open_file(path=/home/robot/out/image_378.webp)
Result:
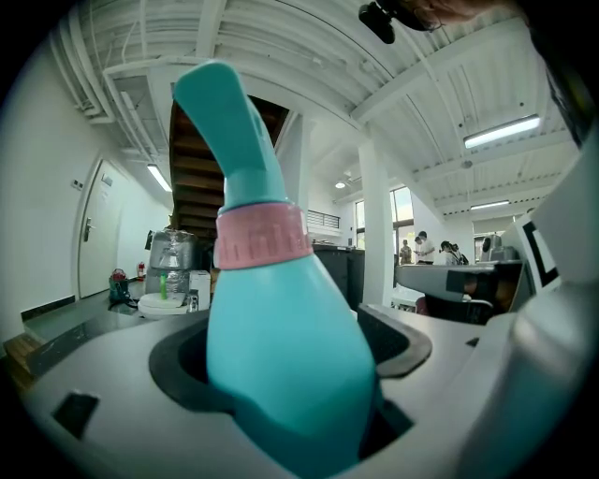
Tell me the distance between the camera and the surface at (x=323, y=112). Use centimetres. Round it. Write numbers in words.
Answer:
One hundred sixteen centimetres.
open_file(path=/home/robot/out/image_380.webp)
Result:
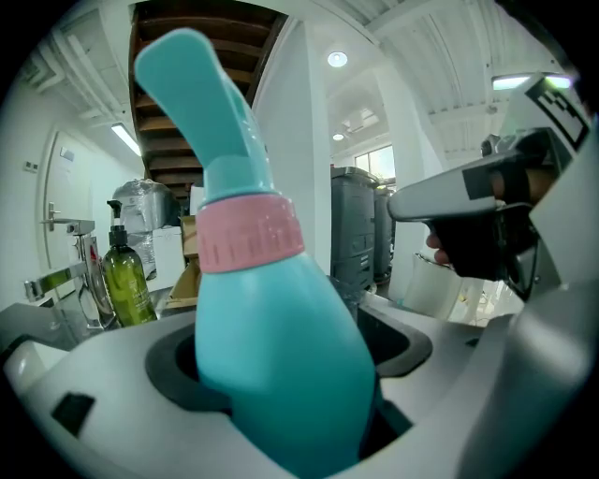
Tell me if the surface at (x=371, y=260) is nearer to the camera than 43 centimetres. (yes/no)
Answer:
No.
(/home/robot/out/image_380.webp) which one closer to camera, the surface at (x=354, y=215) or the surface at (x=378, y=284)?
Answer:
The surface at (x=354, y=215).
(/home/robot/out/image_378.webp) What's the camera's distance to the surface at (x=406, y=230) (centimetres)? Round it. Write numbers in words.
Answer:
Five hundred seventeen centimetres.
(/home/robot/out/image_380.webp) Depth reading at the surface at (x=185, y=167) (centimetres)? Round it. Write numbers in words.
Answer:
One hundred forty-three centimetres.
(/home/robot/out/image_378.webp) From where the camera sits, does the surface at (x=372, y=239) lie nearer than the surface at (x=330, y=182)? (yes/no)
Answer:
Yes.
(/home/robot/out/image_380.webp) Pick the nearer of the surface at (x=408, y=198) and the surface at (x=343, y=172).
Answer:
The surface at (x=408, y=198).
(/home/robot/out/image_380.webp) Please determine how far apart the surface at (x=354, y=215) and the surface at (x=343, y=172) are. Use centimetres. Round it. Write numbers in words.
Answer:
Twenty-eight centimetres.
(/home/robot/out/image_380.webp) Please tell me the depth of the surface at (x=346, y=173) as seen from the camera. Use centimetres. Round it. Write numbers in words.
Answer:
Seventy-eight centimetres.
